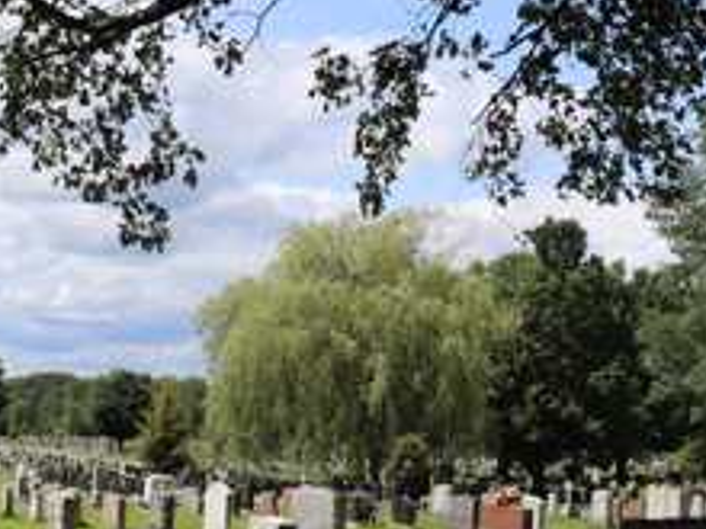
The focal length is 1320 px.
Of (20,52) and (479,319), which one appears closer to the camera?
(20,52)

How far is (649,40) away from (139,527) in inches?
762

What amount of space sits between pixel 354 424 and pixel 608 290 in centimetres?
2262

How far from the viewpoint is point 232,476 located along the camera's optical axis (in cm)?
4371

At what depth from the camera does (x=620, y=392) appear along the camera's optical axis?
55.8 metres

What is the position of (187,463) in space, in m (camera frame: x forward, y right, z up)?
(56.23, -7.12, -8.55)

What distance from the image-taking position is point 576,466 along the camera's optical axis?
180ft

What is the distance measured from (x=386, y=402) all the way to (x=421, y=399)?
4.64ft

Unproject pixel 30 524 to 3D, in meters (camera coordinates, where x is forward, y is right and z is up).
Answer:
(30.01, -7.48, -6.04)

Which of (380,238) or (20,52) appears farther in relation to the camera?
(380,238)

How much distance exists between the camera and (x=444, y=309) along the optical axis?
4207 centimetres

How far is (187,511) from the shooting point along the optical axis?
97.4 feet

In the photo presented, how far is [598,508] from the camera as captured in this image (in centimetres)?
3338

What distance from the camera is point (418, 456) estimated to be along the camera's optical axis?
40527 millimetres

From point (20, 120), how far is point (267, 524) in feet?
16.0

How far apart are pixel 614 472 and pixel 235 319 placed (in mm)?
29239

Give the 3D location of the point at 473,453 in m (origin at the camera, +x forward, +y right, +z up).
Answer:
(42.09, 3.72, -5.97)

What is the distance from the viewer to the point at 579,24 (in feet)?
39.5

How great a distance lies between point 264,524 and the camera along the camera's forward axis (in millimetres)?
13734

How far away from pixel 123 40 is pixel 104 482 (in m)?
33.5
